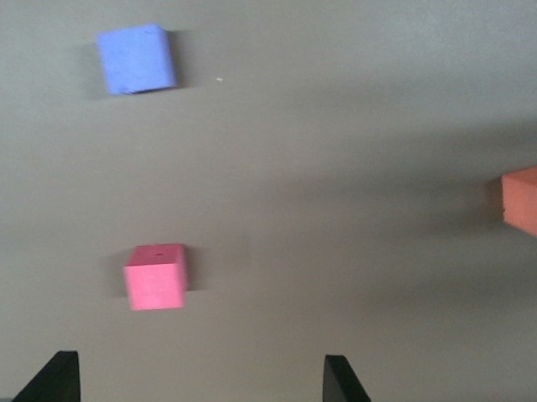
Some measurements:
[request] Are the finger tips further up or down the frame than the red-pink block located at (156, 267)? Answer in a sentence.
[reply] The finger tips are further down in the frame.
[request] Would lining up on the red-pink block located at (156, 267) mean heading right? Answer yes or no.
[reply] no
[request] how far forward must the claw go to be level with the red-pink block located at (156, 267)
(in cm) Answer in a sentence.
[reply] The along-axis distance from the fingertips to the red-pink block located at (156, 267) works out to 31.3 cm.
